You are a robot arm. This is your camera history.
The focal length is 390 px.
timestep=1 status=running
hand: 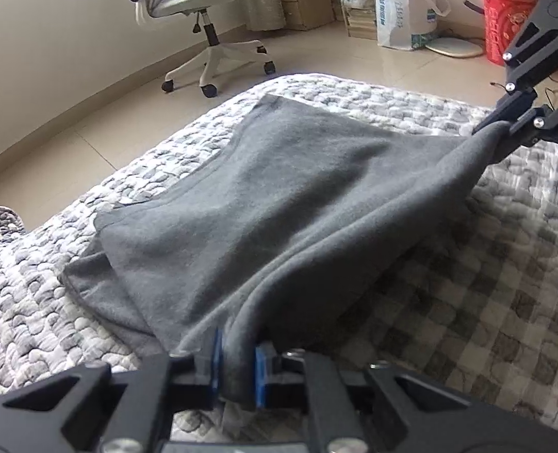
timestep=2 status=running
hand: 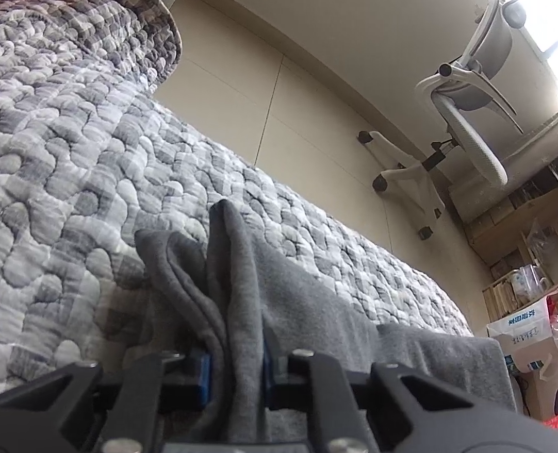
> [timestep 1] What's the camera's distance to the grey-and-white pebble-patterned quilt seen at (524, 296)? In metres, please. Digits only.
0.212
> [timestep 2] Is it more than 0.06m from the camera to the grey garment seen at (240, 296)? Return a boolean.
True
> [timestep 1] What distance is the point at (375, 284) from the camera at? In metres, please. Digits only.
0.242
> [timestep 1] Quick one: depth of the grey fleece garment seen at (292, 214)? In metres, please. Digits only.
0.277
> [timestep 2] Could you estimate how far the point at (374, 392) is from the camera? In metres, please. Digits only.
0.090
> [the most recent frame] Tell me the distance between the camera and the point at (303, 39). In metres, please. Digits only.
1.838
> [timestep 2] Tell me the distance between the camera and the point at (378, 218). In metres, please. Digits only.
1.446
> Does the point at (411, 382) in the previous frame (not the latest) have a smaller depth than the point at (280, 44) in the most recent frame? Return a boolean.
True
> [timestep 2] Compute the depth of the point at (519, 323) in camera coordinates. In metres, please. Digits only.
1.501
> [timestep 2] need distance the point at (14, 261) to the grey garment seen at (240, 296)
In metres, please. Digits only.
0.099
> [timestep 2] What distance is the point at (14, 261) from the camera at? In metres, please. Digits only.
0.136
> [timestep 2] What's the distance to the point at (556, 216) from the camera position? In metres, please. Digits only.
1.919
